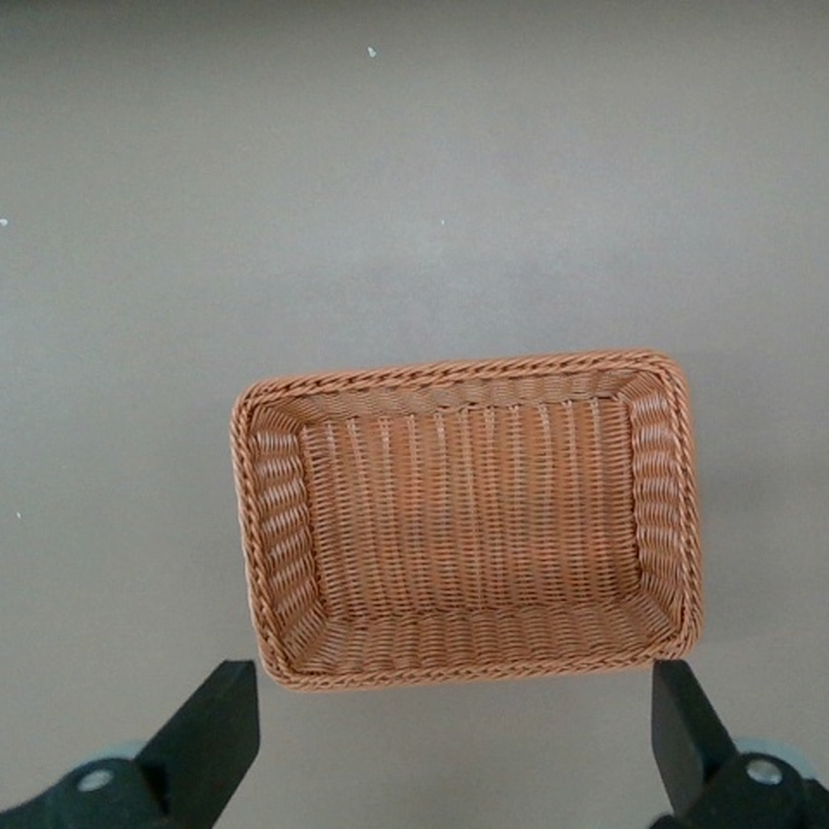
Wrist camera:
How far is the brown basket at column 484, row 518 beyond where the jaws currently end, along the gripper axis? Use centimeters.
39.2 cm.
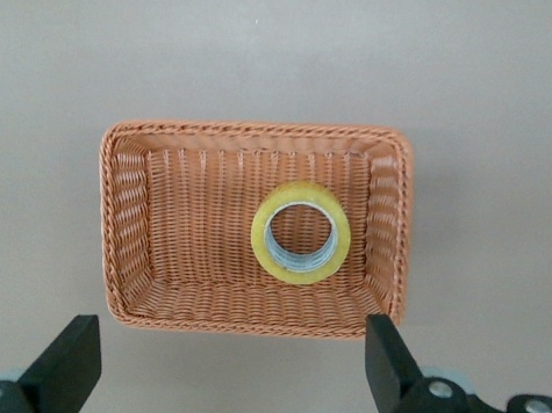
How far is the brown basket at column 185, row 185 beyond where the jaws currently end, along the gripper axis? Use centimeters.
39.2 cm.
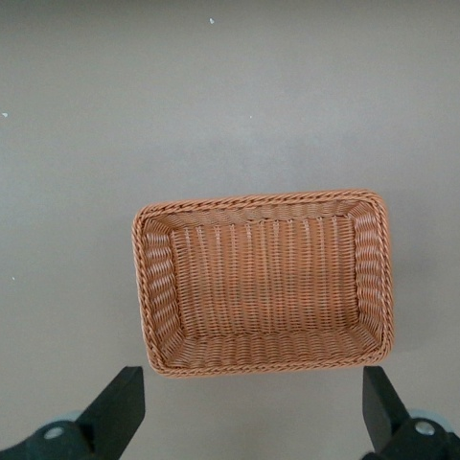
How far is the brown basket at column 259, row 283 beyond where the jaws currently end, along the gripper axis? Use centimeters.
39.2 cm.
